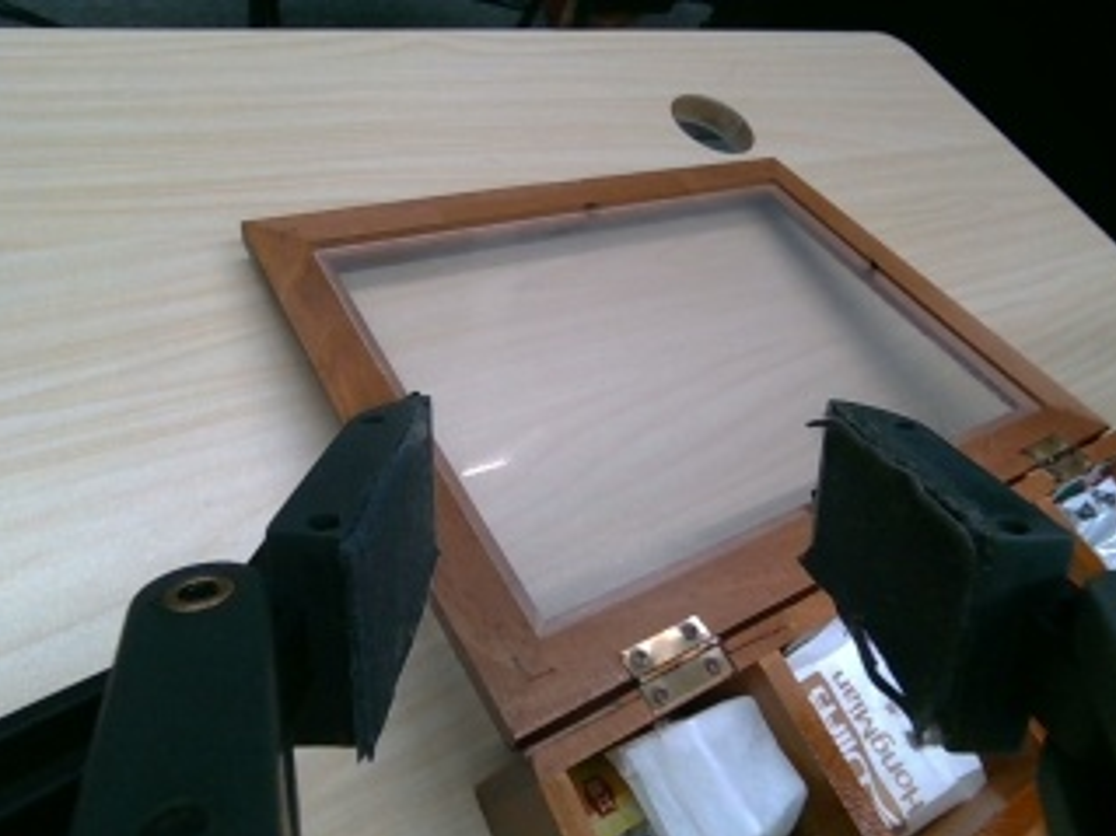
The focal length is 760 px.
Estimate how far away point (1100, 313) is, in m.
0.429
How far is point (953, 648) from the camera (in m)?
0.073
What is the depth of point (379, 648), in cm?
8.0
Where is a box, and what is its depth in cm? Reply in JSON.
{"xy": [631, 320], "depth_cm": 30.8}
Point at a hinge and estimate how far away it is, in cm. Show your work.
Position in the image: (680, 662)
Endpoints: (660, 634), (695, 694)
Size in the image = sqrt((695 - 660)^2 + (694 - 634)^2) = 69 px
Physical size: about 1.6 cm
Distance = focal length * physical size / size in the image = 760 * 1.6 / 69 = 17.6 cm
